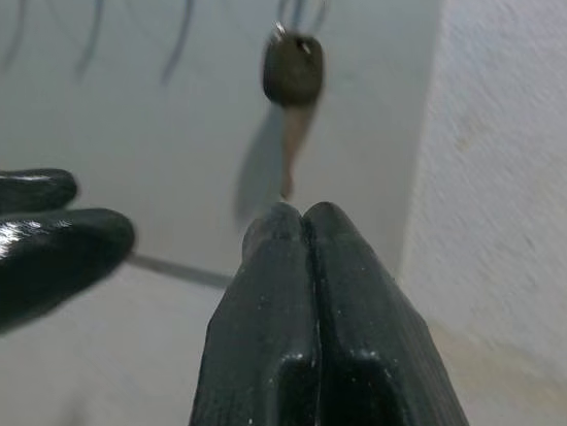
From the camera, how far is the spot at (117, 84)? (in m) Around 0.235 metres.
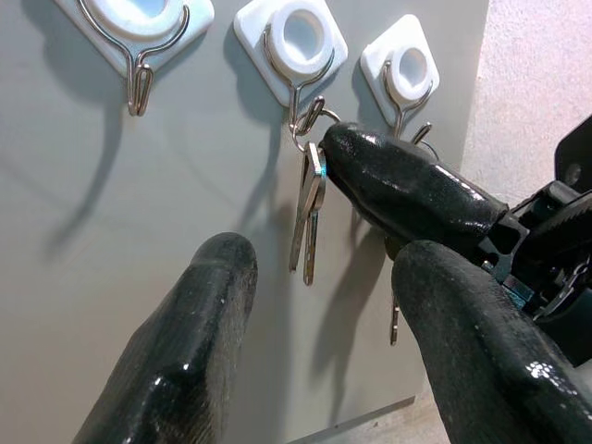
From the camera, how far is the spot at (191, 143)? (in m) Around 0.143 metres.
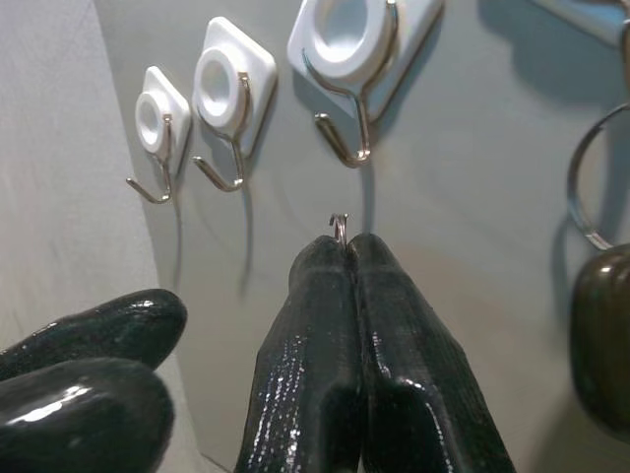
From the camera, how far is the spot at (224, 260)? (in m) Around 0.176 metres.
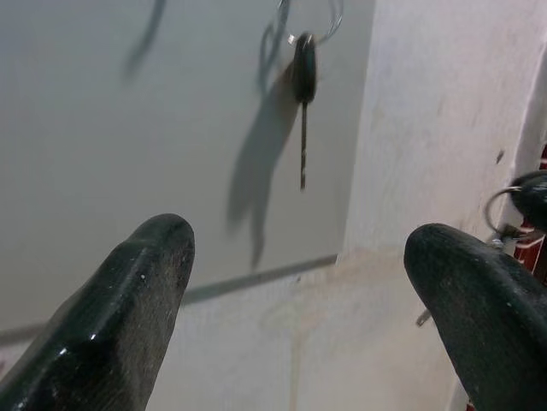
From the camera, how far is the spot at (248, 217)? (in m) Around 0.204 metres.
